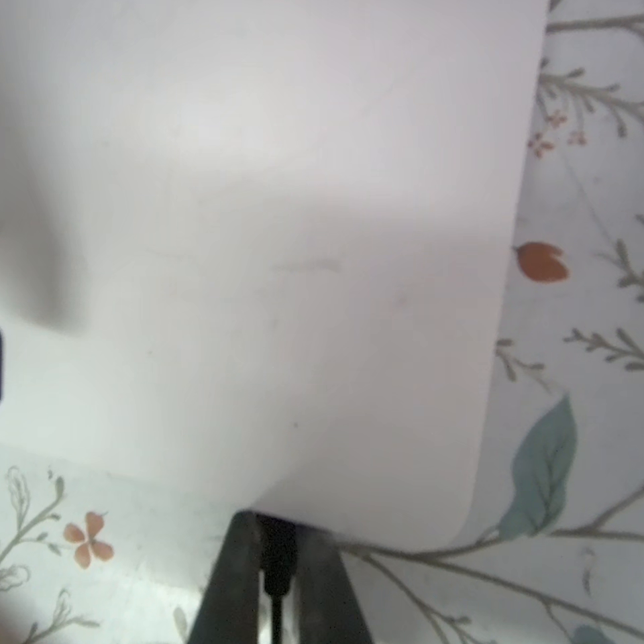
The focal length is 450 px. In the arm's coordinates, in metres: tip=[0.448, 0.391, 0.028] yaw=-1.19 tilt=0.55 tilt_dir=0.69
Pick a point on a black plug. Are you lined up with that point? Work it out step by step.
Black plug: at (277, 555)
Going straight down, the gripper lands at: (283, 536)
Offset right in the image ~ -0.001 m
Offset up in the image ~ -0.004 m
Image right, in the arm's axes = (cos(yaw), sin(yaw)) = (cos(-1.19), sin(-1.19)) = (0.372, -0.928)
Image up, in the arm's axes = (-sin(yaw), cos(yaw)) = (0.928, 0.372)
Move = offset right * image right + offset up * image up = -0.001 * (0.372, -0.928) + (-0.004) * (0.928, 0.372) = (-0.004, -0.001) m
Goal = tip + move = (0.448, 0.391) + (-0.004, -0.001) = (0.444, 0.390) m
Distance to move = sqrt((-0.004)**2 + (-0.001)**2) = 0.004 m
Lined up (within 0.02 m)? 0.004 < 0.02, so yes
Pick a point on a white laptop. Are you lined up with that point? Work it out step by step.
White laptop: at (196, 135)
Going straight down, the gripper lands at: (283, 536)
Offset right in the image ~ -0.014 m
Offset up in the image ~ 0.076 m
Image right, in the arm's axes = (cos(yaw), sin(yaw)) = (cos(-1.19), sin(-1.19)) = (0.372, -0.928)
Image up, in the arm's axes = (-sin(yaw), cos(yaw)) = (0.928, 0.372)
Move = offset right * image right + offset up * image up = -0.014 * (0.372, -0.928) + 0.076 * (0.928, 0.372) = (0.065, 0.041) m
Goal = tip + move = (0.448, 0.391) + (0.065, 0.041) = (0.513, 0.432) m
Distance to move = sqrt(0.065**2 + 0.041**2) = 0.077 m
Lined up (within 0.02 m)? 0.077 >= 0.02, so no
